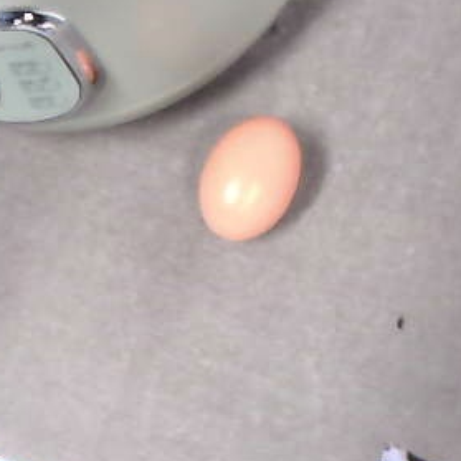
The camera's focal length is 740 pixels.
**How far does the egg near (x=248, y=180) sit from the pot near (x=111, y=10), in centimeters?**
9.2 cm

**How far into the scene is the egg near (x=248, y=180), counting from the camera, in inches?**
13.0 in

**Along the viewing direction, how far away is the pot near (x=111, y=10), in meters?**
0.291 m

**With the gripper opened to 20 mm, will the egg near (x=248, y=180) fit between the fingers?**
no

